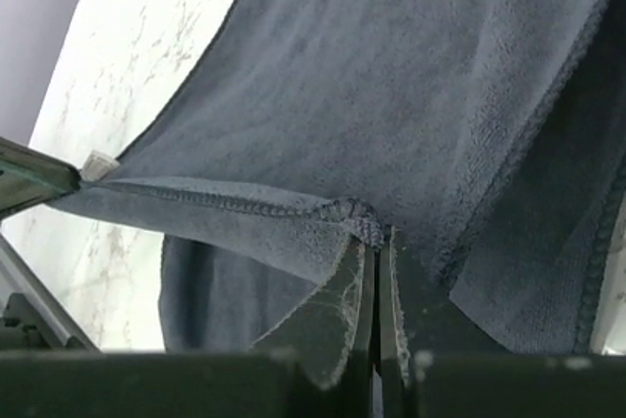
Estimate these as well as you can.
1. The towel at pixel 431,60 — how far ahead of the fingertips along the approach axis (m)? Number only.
0.128
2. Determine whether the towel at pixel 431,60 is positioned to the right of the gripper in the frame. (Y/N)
Y
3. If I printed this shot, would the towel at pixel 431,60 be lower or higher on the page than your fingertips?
higher
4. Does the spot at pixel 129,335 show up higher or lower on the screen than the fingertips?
lower
